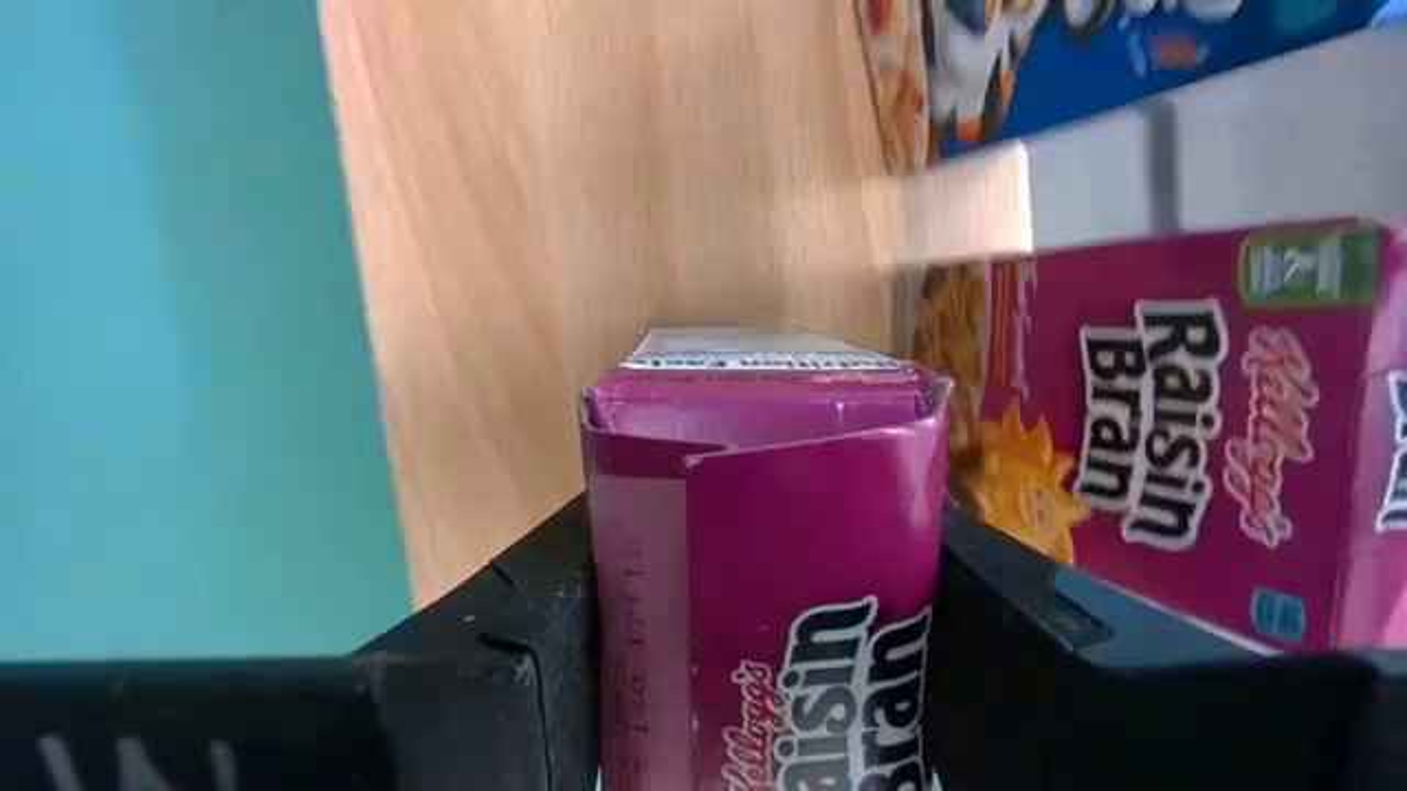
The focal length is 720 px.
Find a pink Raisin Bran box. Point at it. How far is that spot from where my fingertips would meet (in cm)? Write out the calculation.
Where the fingertips would meet: pixel (766, 519), depth ≈ 10.9 cm
Pink Raisin Bran box: pixel (763, 436), depth ≈ 7.3 cm
Ahead = object depth − fingertip depth = 7.3 − 10.9 = -3.6 cm
Right of the fingertips ≈ -0.4 cm
Down from the fingertips ≈ -1.5 cm
Distance = √(ahead² + right² + down²) = √((-3.6)² + (-0.4)² + (-1.5)²) = 3.9 cm
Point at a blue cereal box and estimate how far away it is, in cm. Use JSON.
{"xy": [994, 69], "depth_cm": 16.6}
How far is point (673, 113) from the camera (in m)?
0.20
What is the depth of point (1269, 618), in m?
0.12
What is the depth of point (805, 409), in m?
0.07
